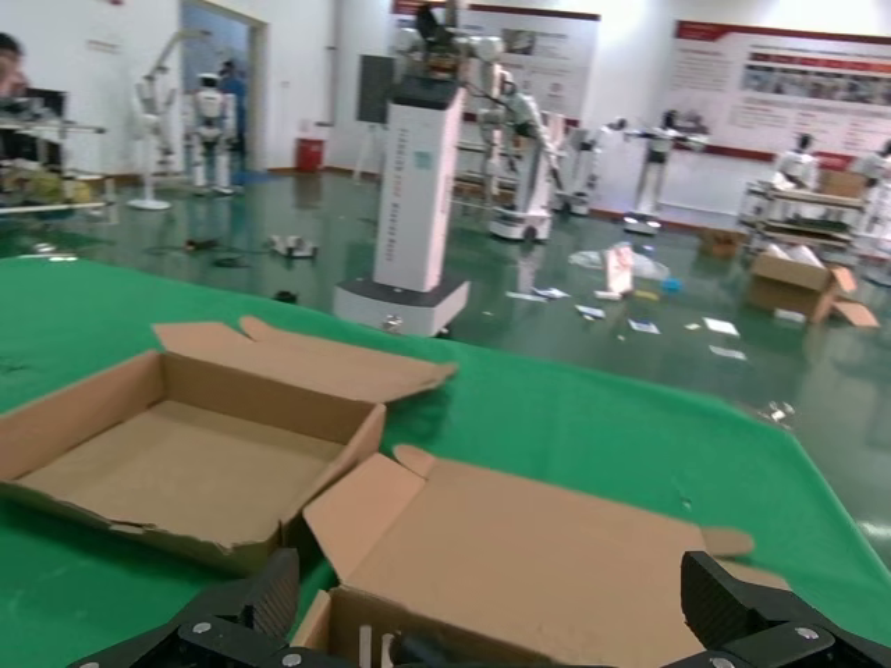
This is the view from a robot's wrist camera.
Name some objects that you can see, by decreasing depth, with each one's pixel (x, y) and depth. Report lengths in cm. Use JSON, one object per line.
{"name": "red bin", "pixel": [308, 152], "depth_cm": 720.8}
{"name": "white humanoid robot", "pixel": [582, 149], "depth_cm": 631.7}
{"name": "wall poster", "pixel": [550, 54], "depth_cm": 625.9}
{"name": "white humanoid robot", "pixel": [666, 137], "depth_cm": 607.9}
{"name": "wall poster", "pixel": [752, 89], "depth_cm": 584.2}
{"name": "white humanoid robot", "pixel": [210, 114], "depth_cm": 575.2}
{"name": "white humanoid robot", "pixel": [797, 167], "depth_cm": 545.2}
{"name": "white humanoid robot", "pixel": [155, 96], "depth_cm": 530.3}
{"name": "white humanoid robot", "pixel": [517, 114], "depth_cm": 521.9}
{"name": "clear plastic bag", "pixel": [645, 267], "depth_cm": 499.5}
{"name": "open cardboard box", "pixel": [815, 292], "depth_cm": 418.7}
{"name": "white paper sheet", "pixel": [714, 324], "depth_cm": 384.6}
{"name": "white mobile robot", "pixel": [408, 291], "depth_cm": 271.0}
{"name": "open cardboard box", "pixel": [209, 447], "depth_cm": 49.7}
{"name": "open cardboard box", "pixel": [490, 565], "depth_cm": 36.0}

